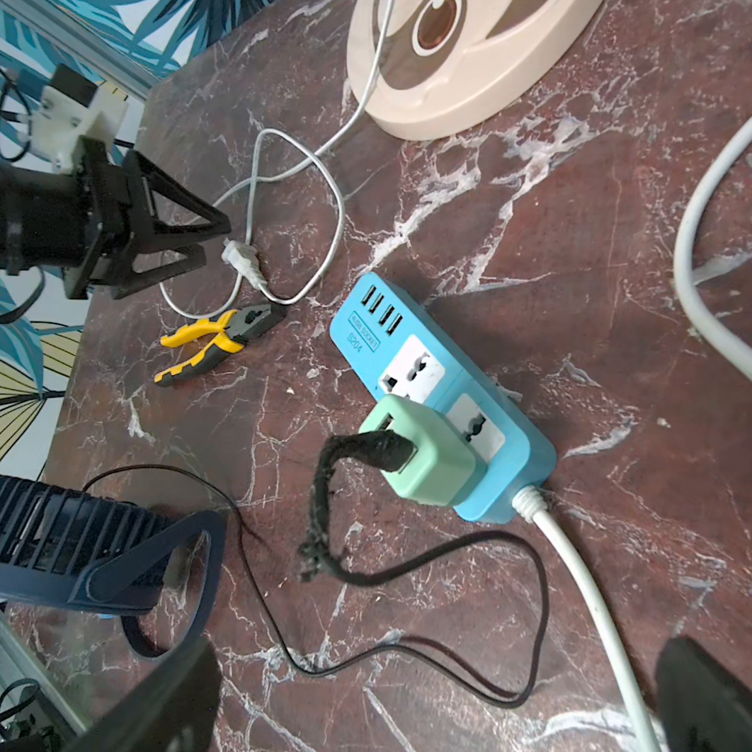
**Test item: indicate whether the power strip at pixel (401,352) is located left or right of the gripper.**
left

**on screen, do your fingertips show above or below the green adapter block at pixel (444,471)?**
below

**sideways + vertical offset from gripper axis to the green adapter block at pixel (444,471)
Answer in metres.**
0.002 metres right, 0.028 metres down

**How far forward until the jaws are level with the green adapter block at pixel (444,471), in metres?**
0.099 metres

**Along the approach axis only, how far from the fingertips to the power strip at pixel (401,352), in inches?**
7.4 inches

